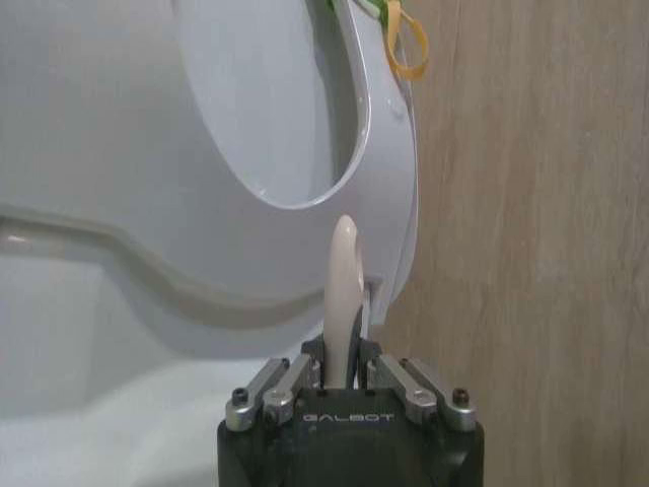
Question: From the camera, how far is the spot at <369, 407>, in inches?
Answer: Its depth is about 5.1 in.

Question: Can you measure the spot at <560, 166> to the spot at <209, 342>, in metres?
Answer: The distance is about 0.578 m.

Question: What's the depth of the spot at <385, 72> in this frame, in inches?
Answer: It's about 14.9 in away.

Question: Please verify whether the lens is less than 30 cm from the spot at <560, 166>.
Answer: no

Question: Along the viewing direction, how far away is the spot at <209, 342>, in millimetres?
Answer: Close to 273 mm.

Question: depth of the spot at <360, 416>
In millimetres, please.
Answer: It's 124 mm away.

